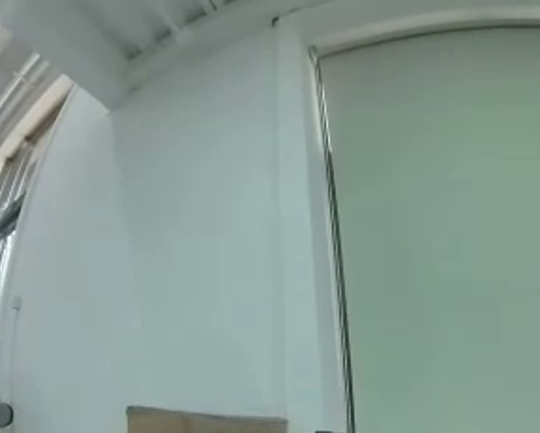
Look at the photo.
Depth order question: does the spot at pixel <411, 130> come after the spot at pixel <392, 267> going away from the camera? Answer yes or no.
yes
please estimate depth for the spot at pixel <192, 306>
Reply in plain English.
About 84.4 centimeters from the camera.
Measure the straight-line distance from the spot at pixel <329, 231> to the spot at pixel <516, 72>. Reply in plain English.
Around 105.0 centimeters, point to point.
Looking at this photo, what's the depth of the spot at pixel <323, 130>? Reply in plain English.
Roughly 113.2 centimeters.
distance from the spot at pixel <323, 130> to the spot at pixel <192, 306>? Reply in plain English.
Around 81.5 centimeters, point to point.
am i right that the spot at pixel <143, 139> is further from camera than the spot at pixel <516, 72>
Answer yes or no.
yes
Is the camera more than 130 centimeters away from the spot at pixel <329, 231>? Answer yes or no.
no
how far away is the spot at pixel <411, 130> from the spot at pixel <392, 267>
Reply in plain English.
I'd say 53.1 centimeters.
